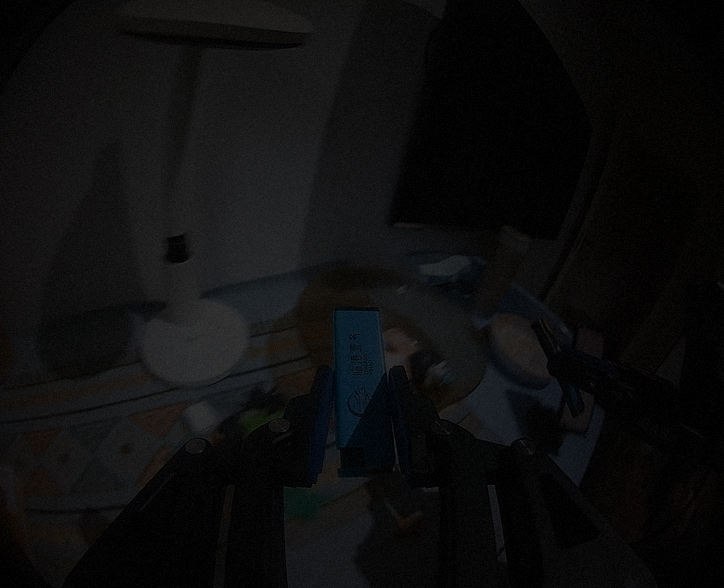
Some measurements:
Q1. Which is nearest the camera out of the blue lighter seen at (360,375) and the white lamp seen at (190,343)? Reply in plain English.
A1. Between the blue lighter seen at (360,375) and the white lamp seen at (190,343), the one more in the foreground is the blue lighter.

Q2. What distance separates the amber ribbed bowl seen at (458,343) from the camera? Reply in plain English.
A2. The camera sees the amber ribbed bowl seen at (458,343) at a depth of 41.7 cm.

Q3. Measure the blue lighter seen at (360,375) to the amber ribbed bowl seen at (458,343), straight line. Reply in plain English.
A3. The 3D distance between the blue lighter seen at (360,375) and the amber ribbed bowl seen at (458,343) comes to 33.8 cm.

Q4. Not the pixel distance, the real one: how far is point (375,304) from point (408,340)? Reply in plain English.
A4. Straight-line distance, point (375,304) to point (408,340): 9.5 cm.

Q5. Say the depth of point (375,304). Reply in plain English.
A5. Along the camera's viewing axis, point (375,304) is 49.8 cm out.

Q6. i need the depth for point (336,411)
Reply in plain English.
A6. In this image, the depth of point (336,411) is roughly 11.0 cm.

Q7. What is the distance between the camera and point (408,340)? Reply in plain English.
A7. Point (408,340) appears at a camera distance of 43.7 cm.

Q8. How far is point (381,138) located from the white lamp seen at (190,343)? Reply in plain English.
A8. The distance separating point (381,138) and the white lamp seen at (190,343) is roughly 43.7 cm.

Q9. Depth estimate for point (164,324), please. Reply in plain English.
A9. Along the camera's viewing axis, point (164,324) is 32.4 cm out.

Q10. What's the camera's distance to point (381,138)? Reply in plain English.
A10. The depth of point (381,138) is 41.6 cm.

